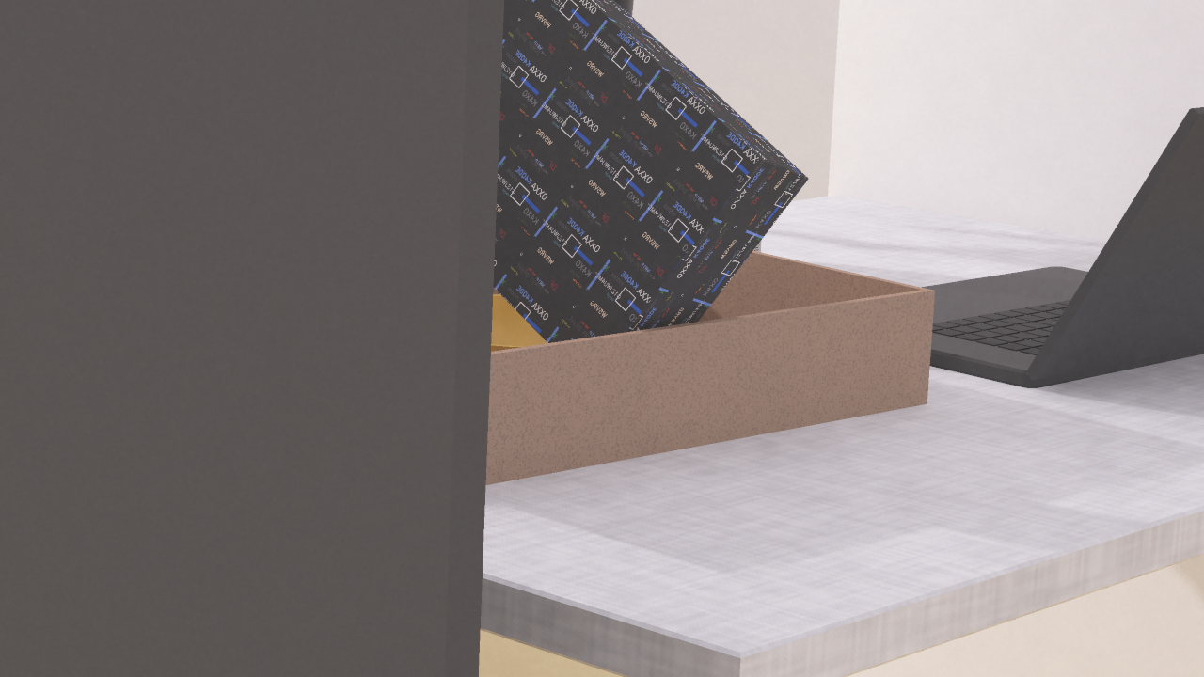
### Give an estimate of the distance between the box @ (620, 176) and the laptop @ (1111, 306).
40cm

### Compared with the spot at (557, 157), is the spot at (911, 91) closer to the camera?
no

### Camera distance of the box @ (620, 176)?
169cm

### Is the spot at (589, 425) nearer the camera than the laptop @ (1111, 306), or is it the reverse?
the spot at (589, 425)

### Hey, which is nearer the camera, the spot at (526, 343) or the spot at (137, 44)?
the spot at (137, 44)

